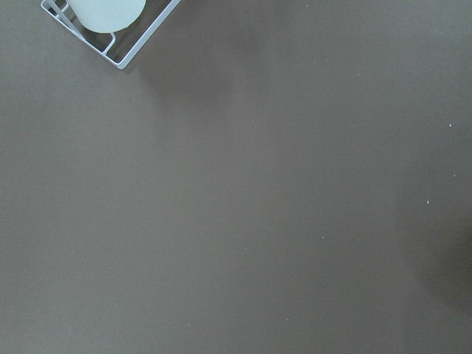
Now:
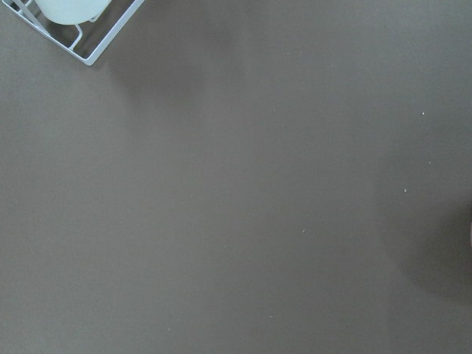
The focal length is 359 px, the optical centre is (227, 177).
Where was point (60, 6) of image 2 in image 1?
[97, 15]
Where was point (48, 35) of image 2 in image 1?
[83, 40]
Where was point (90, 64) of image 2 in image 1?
[122, 68]
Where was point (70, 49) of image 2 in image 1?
[103, 53]
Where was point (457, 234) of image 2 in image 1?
out of view
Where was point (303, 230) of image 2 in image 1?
[322, 237]
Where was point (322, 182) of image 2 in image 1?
[344, 190]
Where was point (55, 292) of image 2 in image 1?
[83, 285]
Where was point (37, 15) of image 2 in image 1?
[72, 20]
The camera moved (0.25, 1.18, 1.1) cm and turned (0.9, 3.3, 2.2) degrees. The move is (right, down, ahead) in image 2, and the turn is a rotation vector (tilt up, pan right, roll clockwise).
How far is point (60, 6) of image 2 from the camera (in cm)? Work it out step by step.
Same point in image 1: (97, 15)
Lens distortion: small
Corrected for the turn = (97, 15) rotated by (-0.9, -3.3, -2.2) degrees = (68, 24)
Parallax in y = 24 − 6 = 18 px
Pixels from centre = 24 − 177 = -153 px
Depth = (focal length × move down − pixels from centre × move ahead) ÷ parallax = (359 × 1.18 − (-153) × 1.1) ÷ 18 = (423.62 − (-168.3)) ÷ 18 = 591.92 ÷ 18 = 32.9 cm
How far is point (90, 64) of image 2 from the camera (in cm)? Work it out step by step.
Same point in image 1: (122, 68)
Lens distortion: small
Corrected for the turn = (122, 68) rotated by (-0.9, -3.3, -2.2) degrees = (96, 77)
Parallax in y = 77 − 64 = 13 px
Pixels from centre = 77 − 177 = -100 px
Depth = (focal length × move down − pixels from centre × move ahead) ÷ parallax = (359 × 1.18 − (-100) × 1.1) ÷ 13 = (423.62 − (-110)) ÷ 13 = 533.62 ÷ 13 = 41.0 cm
